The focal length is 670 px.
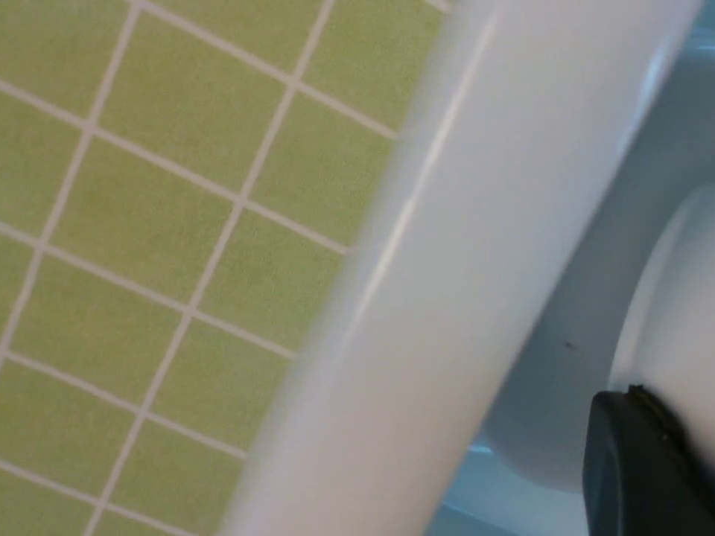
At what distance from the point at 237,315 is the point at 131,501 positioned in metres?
0.077

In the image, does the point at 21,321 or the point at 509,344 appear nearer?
the point at 509,344

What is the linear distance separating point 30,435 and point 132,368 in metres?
0.041

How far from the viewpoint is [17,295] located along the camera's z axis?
0.727 feet

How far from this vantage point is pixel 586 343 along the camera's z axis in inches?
8.21

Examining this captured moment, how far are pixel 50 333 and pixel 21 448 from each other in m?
0.042

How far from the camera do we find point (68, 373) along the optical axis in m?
0.227

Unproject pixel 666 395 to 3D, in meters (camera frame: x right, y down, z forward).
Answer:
(0.050, 0.021, 0.105)

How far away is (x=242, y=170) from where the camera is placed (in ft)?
0.696

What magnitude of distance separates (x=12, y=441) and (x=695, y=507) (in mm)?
219

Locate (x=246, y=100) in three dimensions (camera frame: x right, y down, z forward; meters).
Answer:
(-0.033, -0.051, 0.207)

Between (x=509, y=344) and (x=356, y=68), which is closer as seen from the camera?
(x=509, y=344)

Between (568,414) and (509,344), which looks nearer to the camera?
(509,344)

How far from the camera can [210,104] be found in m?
0.208

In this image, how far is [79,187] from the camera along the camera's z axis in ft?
0.702

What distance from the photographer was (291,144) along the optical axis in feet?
0.689

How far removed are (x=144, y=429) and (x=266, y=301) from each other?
6.1cm

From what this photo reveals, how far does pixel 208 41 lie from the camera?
8.01 inches

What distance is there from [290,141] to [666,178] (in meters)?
0.114

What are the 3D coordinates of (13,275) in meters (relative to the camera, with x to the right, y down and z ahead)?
(-0.107, 0.002, 0.220)

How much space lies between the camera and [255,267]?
0.219 metres
